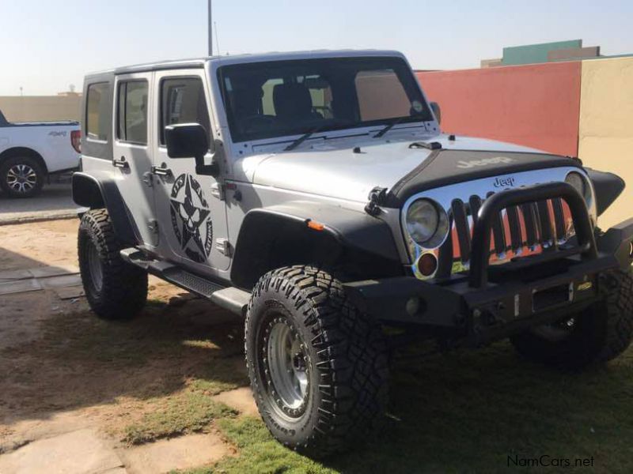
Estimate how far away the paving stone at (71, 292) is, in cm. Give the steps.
Endpoints: (56, 295), (83, 290)
Actual span ≈ 24.6 cm
Span in pixels = √((83 − 56)² + (295 − 290)²) = 27 px
Focal length ≈ 760 px
Depth = focal length × actual span ÷ span in pixels = 760 × 24.6 ÷ 27 = 692.4 cm
